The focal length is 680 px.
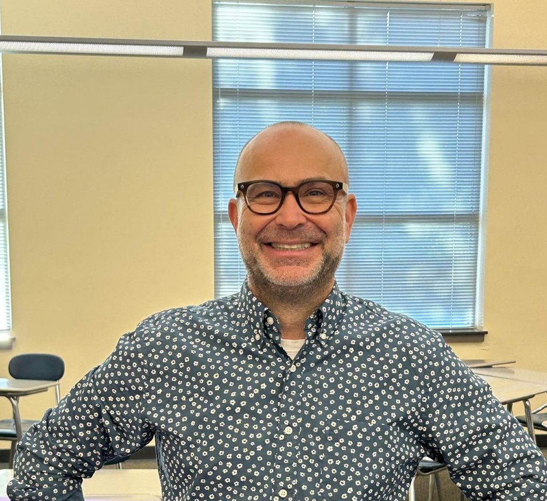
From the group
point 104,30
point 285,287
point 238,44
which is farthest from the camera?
point 104,30

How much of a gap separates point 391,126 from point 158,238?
6.65 feet

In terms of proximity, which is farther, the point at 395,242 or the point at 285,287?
the point at 395,242

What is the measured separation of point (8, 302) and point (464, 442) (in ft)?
15.1

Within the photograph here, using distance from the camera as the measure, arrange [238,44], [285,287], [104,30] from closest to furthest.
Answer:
[285,287] < [238,44] < [104,30]

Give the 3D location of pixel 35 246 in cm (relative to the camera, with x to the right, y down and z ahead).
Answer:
(-175, -3, 507)

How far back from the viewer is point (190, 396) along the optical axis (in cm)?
128

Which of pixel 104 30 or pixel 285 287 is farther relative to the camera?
pixel 104 30

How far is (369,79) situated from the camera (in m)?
5.35

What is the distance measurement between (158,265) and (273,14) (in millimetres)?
2110

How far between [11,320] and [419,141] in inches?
136

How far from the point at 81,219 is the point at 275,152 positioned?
4007mm

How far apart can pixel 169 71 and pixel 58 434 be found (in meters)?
4.12

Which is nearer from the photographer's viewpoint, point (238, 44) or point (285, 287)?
point (285, 287)

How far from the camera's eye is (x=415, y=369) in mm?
1279

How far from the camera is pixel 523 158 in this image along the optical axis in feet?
17.7

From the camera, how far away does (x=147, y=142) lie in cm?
507

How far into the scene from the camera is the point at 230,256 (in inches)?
211

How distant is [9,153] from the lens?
499 cm

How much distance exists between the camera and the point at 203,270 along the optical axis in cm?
523

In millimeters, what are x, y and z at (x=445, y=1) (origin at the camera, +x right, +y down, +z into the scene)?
(1344, -1938, 5280)

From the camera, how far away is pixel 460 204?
552 cm

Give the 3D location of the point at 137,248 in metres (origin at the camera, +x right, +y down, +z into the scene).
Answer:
(-1.02, -0.02, 5.14)
